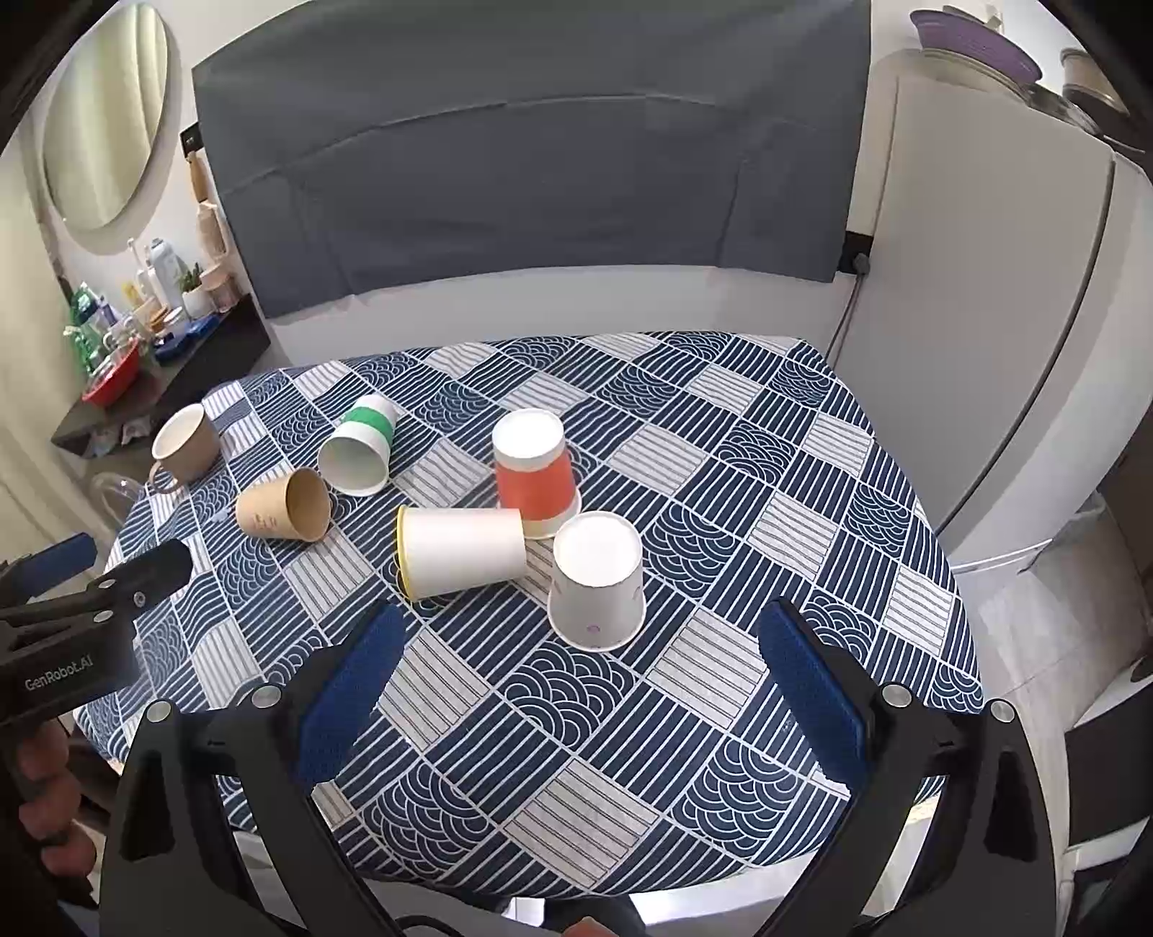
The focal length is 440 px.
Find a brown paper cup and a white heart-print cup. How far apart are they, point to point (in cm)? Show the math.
Brown paper cup: at (285, 505), depth ≈ 32.0 cm
White heart-print cup: at (599, 584), depth ≈ 24.2 cm
Gap across the image ≈ 26.3 cm
Depth gap = 32.0 − 24.2 = 7.8 cm
Straight-line distance = √(gap across the image² + depth gap²) = √(26.3² + 7.8²) = 27.4 cm
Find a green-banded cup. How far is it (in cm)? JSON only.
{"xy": [361, 447], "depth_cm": 38.3}
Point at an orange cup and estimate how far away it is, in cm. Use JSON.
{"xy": [534, 469], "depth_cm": 31.3}
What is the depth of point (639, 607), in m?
0.29
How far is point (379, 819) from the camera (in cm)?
21.3
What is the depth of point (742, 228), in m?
0.63
